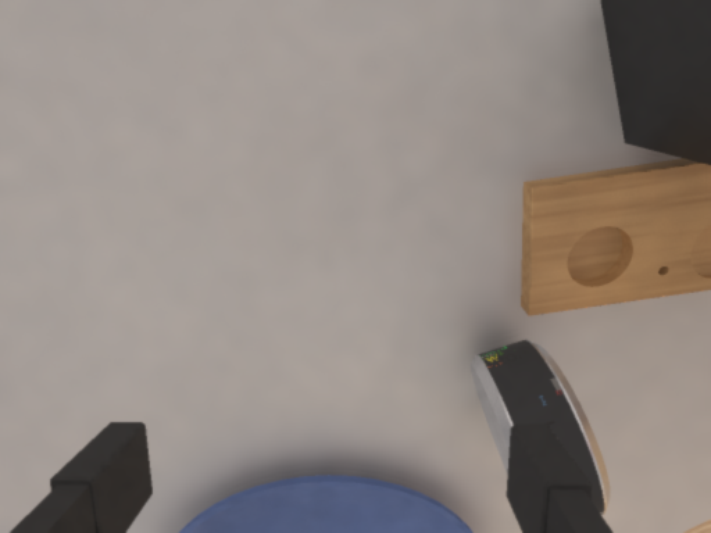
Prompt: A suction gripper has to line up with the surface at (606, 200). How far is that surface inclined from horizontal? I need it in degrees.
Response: 0

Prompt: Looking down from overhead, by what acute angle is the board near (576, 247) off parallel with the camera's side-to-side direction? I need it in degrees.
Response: 8

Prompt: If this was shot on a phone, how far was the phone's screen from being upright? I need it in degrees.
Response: 66

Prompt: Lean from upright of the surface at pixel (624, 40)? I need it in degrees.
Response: 0

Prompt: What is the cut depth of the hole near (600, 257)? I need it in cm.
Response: 0.9

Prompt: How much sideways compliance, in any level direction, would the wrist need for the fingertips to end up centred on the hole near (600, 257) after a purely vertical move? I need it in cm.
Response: 13.5

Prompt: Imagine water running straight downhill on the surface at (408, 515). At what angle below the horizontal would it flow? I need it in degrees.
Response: 12

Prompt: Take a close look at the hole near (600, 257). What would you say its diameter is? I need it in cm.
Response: 3.3

